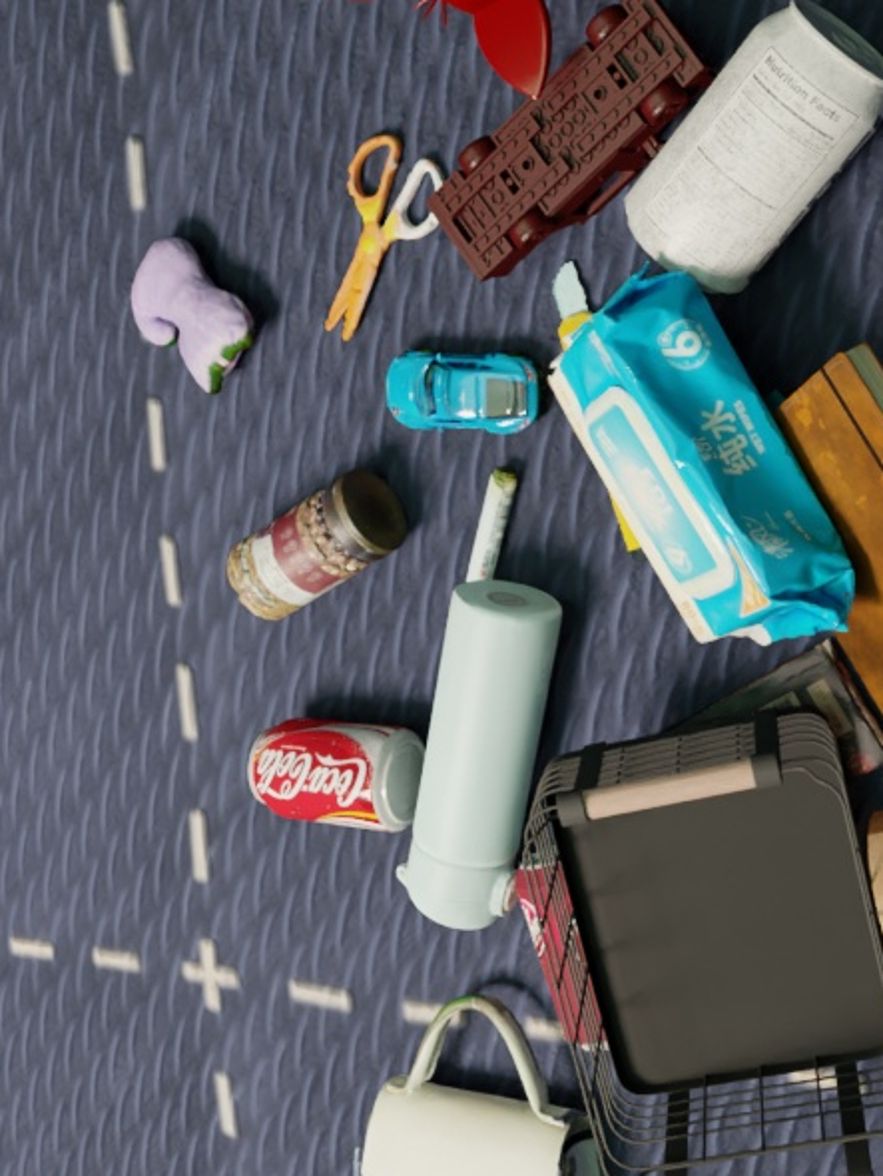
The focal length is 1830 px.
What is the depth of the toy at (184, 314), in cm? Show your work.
Opposite edges: (143, 256), (249, 347)
Actual span across the line of sight ≈ 8.8 cm
Span in pixels = √((249 - 143)² + (347 - 256)²) = 140 px
Distance = focal length × actual span / span in pixels = 1830 × 8.8 / 140 = 115.0 cm
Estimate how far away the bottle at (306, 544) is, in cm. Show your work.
Opposite edges: (237, 599), (397, 494)
Actual span across the line of sight ≈ 11.8 cm
Span in pixels = √((397 - 237)² + (599 - 494)²) = 191 px
Distance = focal length × actual span / span in pixels = 1830 × 11.8 / 191 = 113.1 cm
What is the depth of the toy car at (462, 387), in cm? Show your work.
Opposite edges: (385, 389), (539, 396)
Actual span across the line of sight ≈ 9.0 cm
Span in pixels = √((539 - 385)² + (396 - 389)²) = 154 px
Distance = focal length × actual span / span in pixels = 1830 × 9.0 / 154 = 106.9 cm
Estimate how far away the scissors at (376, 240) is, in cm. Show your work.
Opposite edges: (385, 131), (353, 338)
Actual span across the line of sight ≈ 12.4 cm
Span in pixels = √((385 - 353)² + (338 - 131)²) = 209 px
Distance = focal length × actual span / span in pixels = 1830 × 12.4 / 209 = 108.6 cm
